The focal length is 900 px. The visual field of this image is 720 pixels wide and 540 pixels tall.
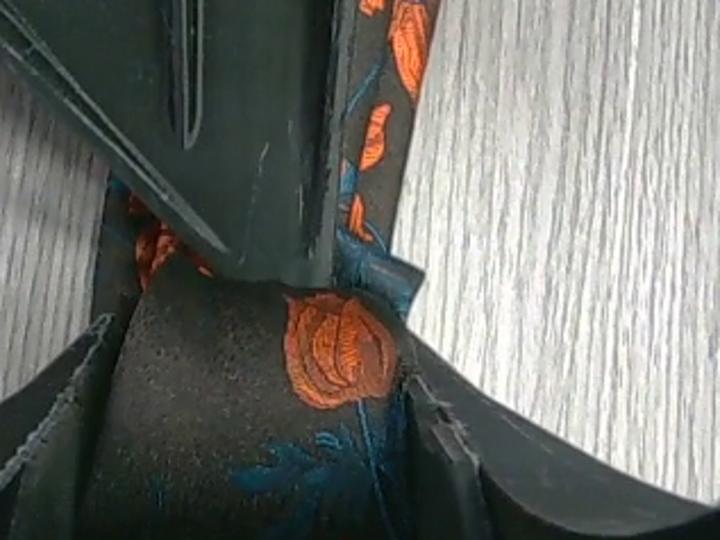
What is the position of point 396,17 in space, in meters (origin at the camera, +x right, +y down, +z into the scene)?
(0.006, -0.046, 0.161)

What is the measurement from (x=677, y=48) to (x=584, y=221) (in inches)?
1.68

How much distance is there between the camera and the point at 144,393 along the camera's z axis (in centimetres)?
11.4

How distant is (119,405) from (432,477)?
4.1 centimetres

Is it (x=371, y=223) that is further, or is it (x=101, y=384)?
(x=371, y=223)

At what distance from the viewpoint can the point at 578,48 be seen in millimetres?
180

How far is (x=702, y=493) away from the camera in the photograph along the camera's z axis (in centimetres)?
17.6

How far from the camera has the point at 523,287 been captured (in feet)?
0.562

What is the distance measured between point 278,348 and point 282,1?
0.153ft

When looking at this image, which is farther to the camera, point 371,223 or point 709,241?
point 709,241

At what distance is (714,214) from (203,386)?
0.116 m

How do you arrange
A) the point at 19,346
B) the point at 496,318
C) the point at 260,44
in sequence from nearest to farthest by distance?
1. the point at 260,44
2. the point at 19,346
3. the point at 496,318

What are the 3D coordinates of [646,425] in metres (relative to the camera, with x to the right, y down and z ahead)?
(0.053, 0.029, 0.174)

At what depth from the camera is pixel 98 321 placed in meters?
0.145

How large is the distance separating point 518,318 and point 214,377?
0.239ft

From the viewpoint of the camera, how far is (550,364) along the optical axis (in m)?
0.171

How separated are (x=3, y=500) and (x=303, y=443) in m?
0.043

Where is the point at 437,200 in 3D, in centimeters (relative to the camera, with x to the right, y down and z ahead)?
(1.4, -1.3, 16.9)

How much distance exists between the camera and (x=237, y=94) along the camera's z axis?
122 millimetres

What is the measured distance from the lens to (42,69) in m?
0.114

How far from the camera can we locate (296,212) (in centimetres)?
12.8

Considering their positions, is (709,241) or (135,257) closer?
(135,257)

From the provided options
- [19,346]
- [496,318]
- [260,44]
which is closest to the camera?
[260,44]
